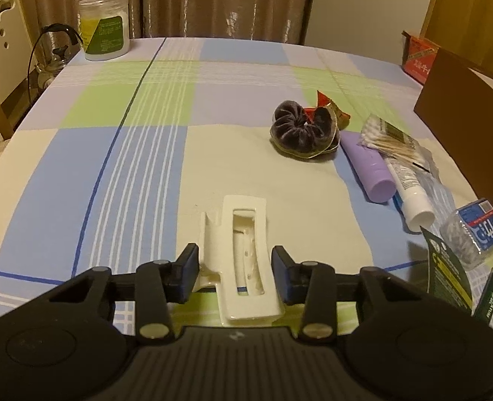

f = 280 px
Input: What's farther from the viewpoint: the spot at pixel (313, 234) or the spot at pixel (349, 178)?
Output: spot at pixel (349, 178)
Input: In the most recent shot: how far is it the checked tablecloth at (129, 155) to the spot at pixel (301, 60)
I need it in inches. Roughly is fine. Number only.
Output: 13
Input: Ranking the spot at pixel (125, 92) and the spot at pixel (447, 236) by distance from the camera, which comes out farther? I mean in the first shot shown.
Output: spot at pixel (125, 92)
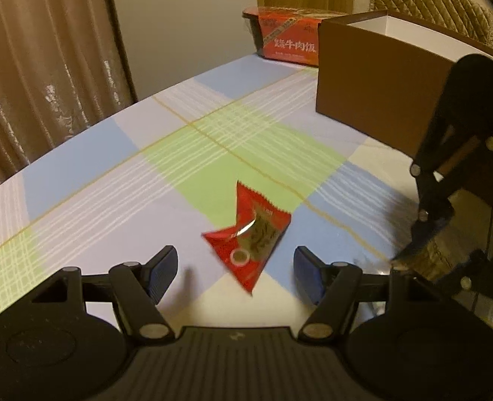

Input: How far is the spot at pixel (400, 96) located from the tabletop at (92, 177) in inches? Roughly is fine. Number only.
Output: 13
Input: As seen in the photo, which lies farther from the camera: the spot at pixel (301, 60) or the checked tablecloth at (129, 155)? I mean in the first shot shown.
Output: spot at pixel (301, 60)
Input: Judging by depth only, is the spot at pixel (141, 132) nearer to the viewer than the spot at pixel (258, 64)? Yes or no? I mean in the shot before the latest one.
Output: Yes
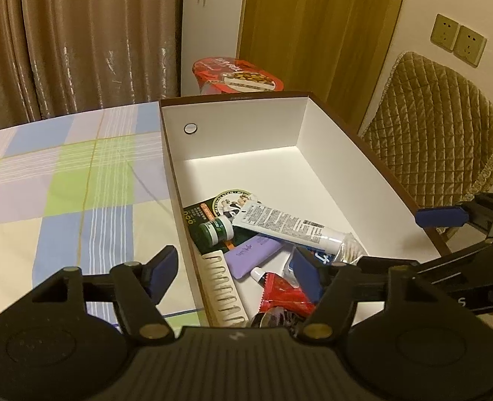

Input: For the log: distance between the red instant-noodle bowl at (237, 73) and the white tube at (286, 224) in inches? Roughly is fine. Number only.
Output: 13
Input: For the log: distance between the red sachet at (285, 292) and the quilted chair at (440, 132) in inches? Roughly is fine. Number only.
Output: 24
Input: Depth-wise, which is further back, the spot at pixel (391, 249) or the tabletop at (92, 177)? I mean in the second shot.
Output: tabletop at (92, 177)
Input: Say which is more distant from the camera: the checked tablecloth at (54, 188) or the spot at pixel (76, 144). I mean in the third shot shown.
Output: spot at pixel (76, 144)
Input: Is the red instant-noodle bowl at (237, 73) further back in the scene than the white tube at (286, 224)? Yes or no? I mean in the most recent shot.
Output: Yes
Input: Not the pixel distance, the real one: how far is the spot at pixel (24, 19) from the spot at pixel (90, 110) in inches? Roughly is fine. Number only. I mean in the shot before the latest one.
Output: 22
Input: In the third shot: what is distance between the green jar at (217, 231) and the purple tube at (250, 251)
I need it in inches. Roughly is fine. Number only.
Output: 2
